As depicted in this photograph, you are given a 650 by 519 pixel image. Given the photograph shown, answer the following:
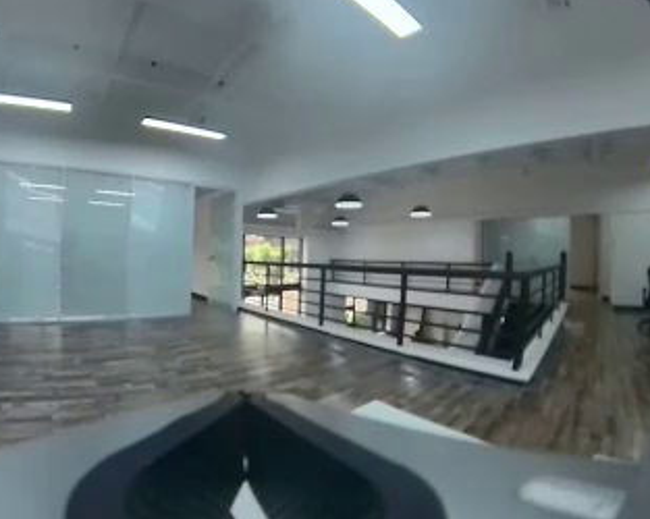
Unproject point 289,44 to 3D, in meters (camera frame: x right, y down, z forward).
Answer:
(-0.283, -2.427, 3.139)

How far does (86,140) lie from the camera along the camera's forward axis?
333.5cm

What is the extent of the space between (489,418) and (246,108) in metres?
4.783

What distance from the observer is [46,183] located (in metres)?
2.994

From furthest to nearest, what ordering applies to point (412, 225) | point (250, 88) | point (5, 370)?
point (412, 225) → point (250, 88) → point (5, 370)

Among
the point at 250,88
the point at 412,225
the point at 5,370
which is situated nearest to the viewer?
the point at 5,370

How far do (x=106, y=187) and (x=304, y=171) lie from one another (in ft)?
9.353

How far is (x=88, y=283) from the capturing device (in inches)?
135.63

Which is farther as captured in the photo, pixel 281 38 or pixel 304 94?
pixel 304 94

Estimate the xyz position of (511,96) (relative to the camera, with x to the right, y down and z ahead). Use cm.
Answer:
(178.1, -144.0, 264.8)

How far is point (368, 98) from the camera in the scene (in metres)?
3.644

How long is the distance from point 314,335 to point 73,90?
4.738 m

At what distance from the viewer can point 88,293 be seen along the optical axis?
344.0 centimetres

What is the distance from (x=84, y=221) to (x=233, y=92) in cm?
280.5

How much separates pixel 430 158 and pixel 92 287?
176.22 inches

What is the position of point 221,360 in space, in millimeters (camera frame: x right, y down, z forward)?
(-974, 999, 2863)

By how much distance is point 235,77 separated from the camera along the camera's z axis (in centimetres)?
365.4

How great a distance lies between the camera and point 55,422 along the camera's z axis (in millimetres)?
1292

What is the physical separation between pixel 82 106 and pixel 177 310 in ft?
11.202

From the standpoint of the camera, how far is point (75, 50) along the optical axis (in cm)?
245.6

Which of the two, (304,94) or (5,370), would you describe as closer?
(5,370)

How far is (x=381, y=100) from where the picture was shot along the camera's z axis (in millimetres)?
3549
